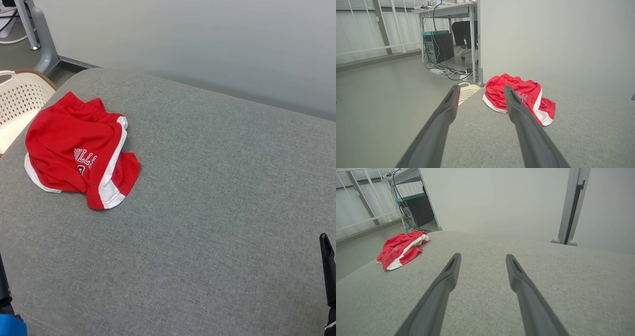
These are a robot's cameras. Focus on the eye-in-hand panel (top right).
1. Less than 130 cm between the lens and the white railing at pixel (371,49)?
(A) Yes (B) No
(B)
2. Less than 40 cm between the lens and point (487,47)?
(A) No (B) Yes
(A)
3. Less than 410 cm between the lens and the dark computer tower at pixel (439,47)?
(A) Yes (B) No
(A)
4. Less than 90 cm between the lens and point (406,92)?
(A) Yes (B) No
(B)
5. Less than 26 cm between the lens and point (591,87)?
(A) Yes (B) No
(B)
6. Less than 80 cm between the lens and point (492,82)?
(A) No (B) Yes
(B)
